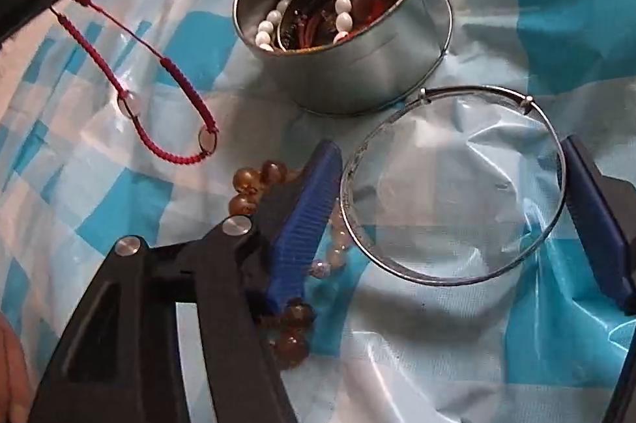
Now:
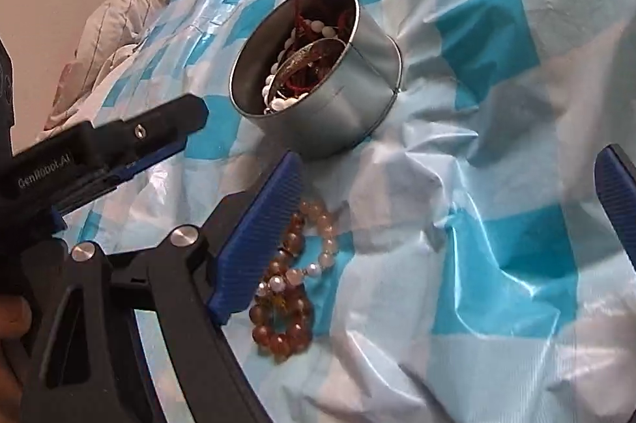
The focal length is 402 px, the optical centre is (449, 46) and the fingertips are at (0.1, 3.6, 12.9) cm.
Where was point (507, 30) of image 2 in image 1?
[619, 20]
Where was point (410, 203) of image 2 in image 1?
[466, 206]
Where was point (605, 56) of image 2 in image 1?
out of view
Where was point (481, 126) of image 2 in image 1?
[560, 123]
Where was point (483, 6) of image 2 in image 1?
out of view
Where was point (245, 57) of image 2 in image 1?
out of view
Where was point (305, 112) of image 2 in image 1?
[334, 62]
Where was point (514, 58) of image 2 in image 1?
[627, 55]
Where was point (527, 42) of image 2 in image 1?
out of view
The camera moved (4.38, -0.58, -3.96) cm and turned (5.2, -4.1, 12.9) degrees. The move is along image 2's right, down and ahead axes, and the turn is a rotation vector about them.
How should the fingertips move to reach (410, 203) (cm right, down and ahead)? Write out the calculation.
In image 1: (466, 206)
Lens distortion: small
With the camera's turn undone = (466, 206) rotated by (-5.2, 4.1, -12.9) degrees = (537, 240)
Shift in x = 537 − 410 = 127 px
Pixels from centre = 537 − 449 = 88 px
Depth = (focal length × move right − pixels from centre × move ahead) / shift = (402 × 4.38 − 88 × (-3.96)) / 127 = (1760.76 − (-348.48)) / 127 = 2109.24 / 127 = 16.6 cm
Right of the camera ≈ -1.7 cm
Down from the camera ≈ 6.9 cm
Offset = (right, down, depth) − fingertips = (-1.7, 6.9, 16.6) − (0.1, 3.6, 12.9) = (-1.8, 3.3, 3.7) cm
Between the fingers? no
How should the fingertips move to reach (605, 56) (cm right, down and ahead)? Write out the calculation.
In image 1: out of view, so can't triangulate
Estimated depth ≈ 13.6 cm
Right of the camera ≈ 5.5 cm
Down from the camera ≈ 0.3 cm
Offset = (right, down, depth) − fingertips = (5.5, 0.3, 13.6) − (0.1, 3.6, 12.9) = (5.4, -3.3, 0.7) cm
Between the fingers? no
